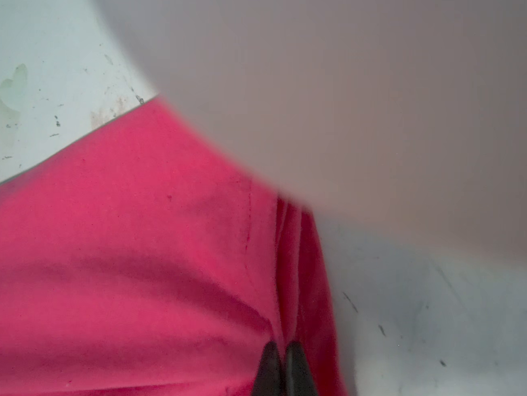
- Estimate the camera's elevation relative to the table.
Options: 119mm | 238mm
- 119mm
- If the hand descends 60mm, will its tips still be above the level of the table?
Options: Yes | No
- No
